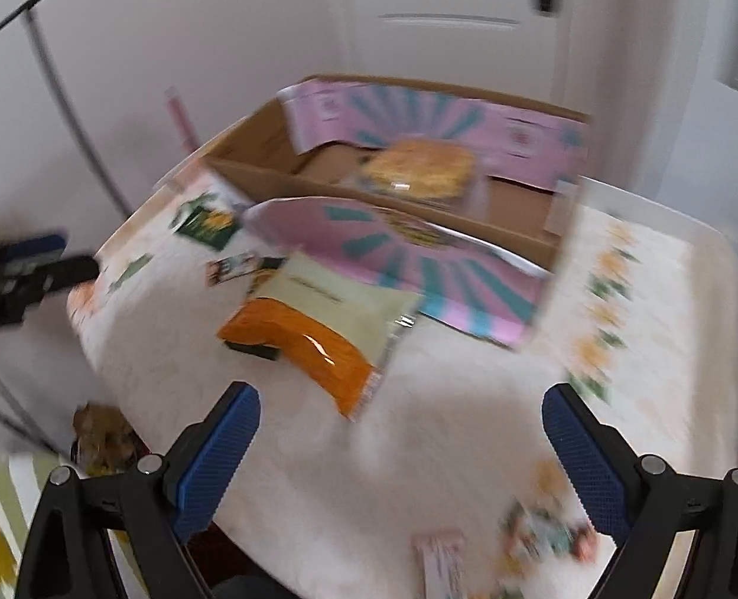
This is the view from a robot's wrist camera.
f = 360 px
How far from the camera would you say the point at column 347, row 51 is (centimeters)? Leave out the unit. 116.1
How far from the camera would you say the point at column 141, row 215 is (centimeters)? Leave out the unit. 42.9
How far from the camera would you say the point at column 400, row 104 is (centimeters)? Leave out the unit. 33.1
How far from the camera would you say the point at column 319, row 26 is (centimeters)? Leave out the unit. 102.7
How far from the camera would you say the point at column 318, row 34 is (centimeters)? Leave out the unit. 104.4
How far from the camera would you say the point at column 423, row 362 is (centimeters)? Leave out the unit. 25.4
